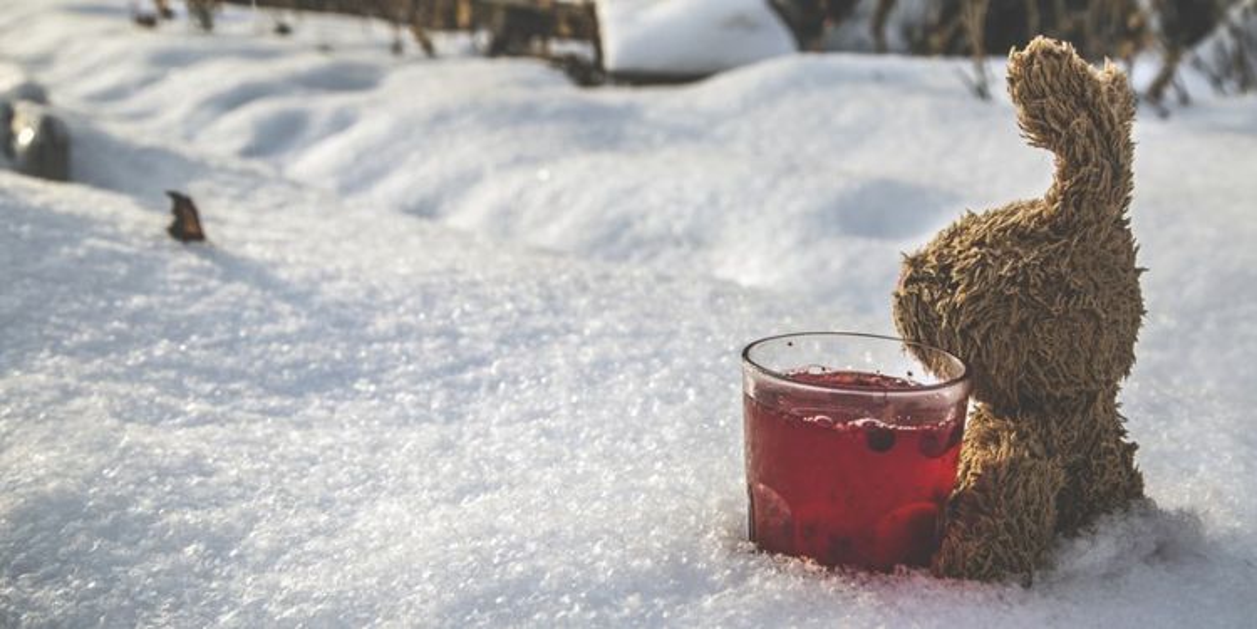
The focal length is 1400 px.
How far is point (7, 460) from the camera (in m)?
0.584
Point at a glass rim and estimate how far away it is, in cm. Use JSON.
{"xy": [855, 389], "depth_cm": 49.3}
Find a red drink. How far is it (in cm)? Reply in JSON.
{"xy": [850, 465], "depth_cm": 50.1}
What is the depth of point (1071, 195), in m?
0.504
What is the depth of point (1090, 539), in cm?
52.6
